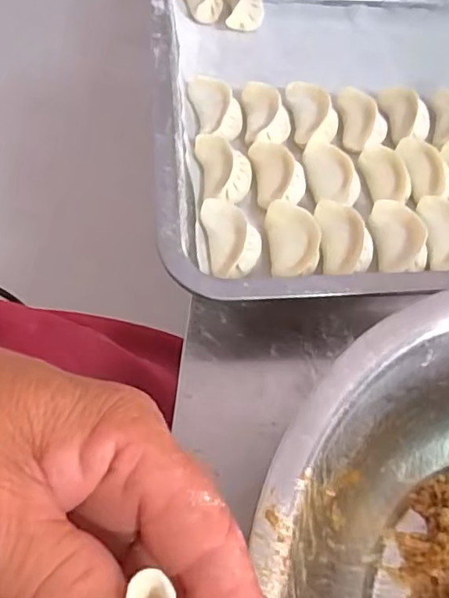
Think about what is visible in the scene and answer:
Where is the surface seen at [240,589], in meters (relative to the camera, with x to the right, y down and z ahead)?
(0.004, 0.065, 0.137)

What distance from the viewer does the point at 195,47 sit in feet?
1.477

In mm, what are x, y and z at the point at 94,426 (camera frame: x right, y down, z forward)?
(-32, 30, 145)

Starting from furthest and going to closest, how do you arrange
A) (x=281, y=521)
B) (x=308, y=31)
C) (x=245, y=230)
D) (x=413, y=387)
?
(x=308, y=31) → (x=245, y=230) → (x=413, y=387) → (x=281, y=521)

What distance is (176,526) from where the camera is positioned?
141 millimetres

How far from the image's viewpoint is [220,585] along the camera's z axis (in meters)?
0.137

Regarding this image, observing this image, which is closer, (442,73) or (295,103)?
(295,103)

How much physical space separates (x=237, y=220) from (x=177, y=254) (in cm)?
5.7

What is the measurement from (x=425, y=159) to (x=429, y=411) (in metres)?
0.178

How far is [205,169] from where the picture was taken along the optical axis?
14.83 inches

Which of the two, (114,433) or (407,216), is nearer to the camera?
(114,433)

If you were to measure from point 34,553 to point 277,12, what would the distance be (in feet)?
1.558

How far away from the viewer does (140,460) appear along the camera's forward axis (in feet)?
0.471

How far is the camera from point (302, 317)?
13.33 inches

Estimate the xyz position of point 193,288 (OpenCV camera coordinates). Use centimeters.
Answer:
(-1.5, -0.6, 29.4)

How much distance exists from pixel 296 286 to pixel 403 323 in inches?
2.50

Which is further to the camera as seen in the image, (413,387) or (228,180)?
(228,180)

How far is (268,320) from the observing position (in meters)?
0.339

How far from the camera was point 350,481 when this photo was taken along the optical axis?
278mm

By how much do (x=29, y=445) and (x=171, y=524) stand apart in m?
0.038

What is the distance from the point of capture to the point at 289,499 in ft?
0.700

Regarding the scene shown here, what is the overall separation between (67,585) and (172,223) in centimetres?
20.9

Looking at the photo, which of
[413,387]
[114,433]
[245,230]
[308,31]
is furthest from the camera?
[308,31]
